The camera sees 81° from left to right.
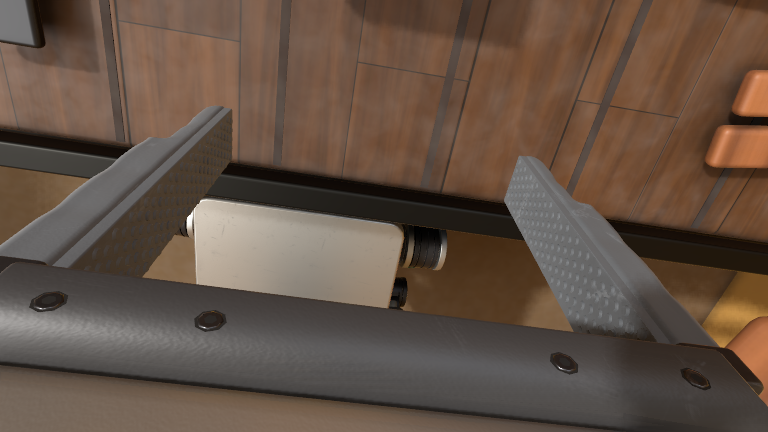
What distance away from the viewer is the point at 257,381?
0.205 ft

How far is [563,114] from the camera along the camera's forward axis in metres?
0.539

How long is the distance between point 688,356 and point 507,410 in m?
0.042

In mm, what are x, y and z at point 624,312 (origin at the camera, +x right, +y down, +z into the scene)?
(62, 25, 116)

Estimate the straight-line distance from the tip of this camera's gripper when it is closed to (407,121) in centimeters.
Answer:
34.7

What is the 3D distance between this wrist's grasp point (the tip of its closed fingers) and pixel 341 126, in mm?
350

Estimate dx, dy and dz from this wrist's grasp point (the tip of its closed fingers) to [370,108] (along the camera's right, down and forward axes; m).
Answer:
(-0.012, -0.100, 0.327)

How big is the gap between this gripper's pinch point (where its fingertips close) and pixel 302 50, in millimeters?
345

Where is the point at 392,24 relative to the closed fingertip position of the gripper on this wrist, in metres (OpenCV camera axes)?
(0.013, -0.181, 0.282)

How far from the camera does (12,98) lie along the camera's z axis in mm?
524

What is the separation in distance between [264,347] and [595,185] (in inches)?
23.51

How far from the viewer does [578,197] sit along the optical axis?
23.37 inches

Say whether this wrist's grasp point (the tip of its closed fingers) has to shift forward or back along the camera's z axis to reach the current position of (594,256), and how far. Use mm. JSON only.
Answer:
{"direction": "back", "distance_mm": 72}

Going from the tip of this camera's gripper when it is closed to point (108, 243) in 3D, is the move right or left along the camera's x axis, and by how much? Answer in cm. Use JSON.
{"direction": "left", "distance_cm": 6.1}

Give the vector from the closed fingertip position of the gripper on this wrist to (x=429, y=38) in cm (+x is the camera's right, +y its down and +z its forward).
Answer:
(5.4, -16.8, 28.9)

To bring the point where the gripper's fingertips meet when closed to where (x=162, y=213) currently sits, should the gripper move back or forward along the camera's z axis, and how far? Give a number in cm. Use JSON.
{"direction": "back", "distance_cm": 7.3}

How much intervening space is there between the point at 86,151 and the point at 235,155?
170mm

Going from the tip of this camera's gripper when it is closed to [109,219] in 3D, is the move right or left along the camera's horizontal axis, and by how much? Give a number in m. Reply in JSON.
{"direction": "left", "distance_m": 0.062}

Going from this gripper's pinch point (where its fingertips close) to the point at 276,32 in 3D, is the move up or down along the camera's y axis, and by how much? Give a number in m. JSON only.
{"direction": "up", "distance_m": 0.173}

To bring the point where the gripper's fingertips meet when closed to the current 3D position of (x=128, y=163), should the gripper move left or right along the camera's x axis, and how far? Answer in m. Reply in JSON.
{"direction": "left", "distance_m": 0.072}
